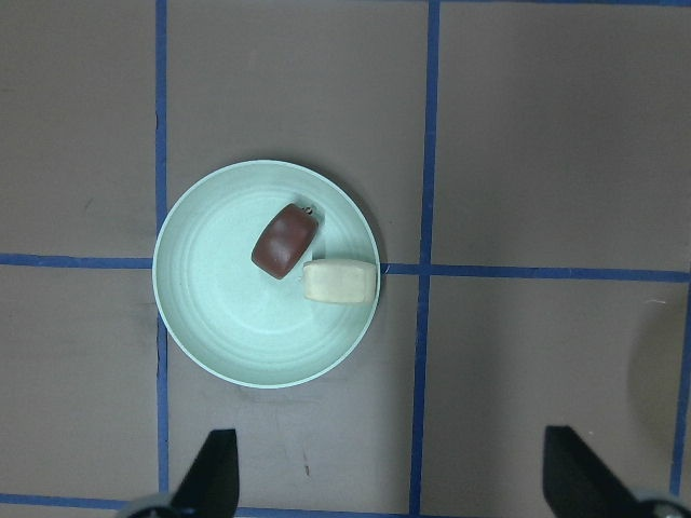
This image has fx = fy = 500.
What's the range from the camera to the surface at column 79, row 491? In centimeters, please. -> 48.3 centimeters
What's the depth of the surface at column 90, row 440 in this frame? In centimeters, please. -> 47.8 centimeters
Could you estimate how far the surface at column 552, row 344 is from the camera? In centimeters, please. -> 45.5 centimeters
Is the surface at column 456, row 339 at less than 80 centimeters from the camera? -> yes
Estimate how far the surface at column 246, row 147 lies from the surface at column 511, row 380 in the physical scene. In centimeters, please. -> 32.1 centimeters
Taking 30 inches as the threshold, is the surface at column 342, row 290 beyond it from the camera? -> no
